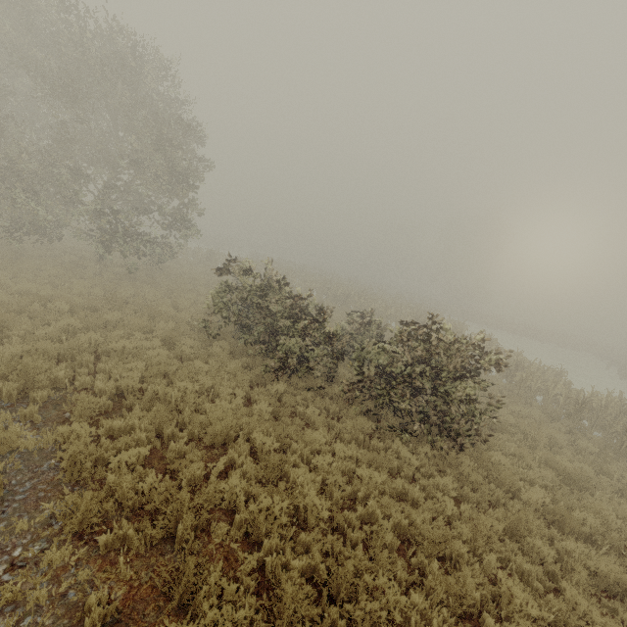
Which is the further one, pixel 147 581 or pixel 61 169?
pixel 61 169

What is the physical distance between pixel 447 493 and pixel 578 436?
28.9 feet

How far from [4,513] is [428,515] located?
691 centimetres

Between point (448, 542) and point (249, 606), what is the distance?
11.9 ft

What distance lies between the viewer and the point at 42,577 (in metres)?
3.86

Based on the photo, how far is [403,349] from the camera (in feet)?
29.6

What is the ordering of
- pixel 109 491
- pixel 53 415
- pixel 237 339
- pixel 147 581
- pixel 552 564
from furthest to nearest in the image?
pixel 237 339 > pixel 53 415 > pixel 552 564 > pixel 109 491 > pixel 147 581

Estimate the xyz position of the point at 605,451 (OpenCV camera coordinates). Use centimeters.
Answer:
(1037, 488, 1112)

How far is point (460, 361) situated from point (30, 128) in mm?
23980

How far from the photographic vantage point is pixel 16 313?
33.3 ft

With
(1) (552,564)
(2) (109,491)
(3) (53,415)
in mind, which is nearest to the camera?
(2) (109,491)

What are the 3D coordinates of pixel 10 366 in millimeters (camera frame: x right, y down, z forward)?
(-6555, 1154, 6777)

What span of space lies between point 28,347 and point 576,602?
12264 mm

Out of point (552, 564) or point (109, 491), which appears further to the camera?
point (552, 564)

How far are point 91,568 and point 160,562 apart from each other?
32.3 inches

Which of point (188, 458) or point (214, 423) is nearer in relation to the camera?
point (188, 458)

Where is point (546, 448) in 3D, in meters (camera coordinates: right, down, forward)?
(7.72, 4.47, 10.41)

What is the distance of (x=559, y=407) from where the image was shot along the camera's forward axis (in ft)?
47.6

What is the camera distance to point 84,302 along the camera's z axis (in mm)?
11969

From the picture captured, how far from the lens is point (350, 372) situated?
12.2m

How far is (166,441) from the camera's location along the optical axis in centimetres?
649

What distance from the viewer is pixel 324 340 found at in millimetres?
10367

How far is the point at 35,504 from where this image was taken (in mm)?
4691
